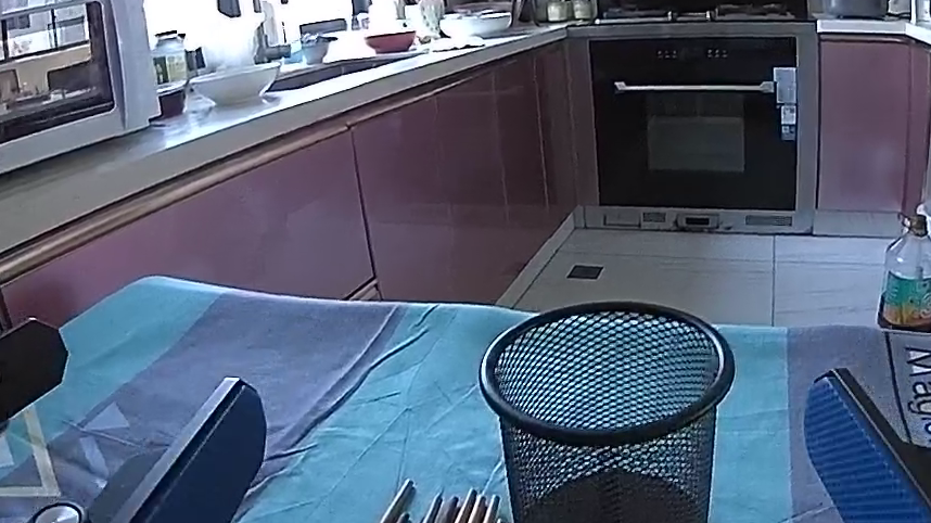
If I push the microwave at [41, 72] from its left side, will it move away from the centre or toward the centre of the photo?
toward the centre
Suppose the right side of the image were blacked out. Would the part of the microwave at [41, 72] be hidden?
no
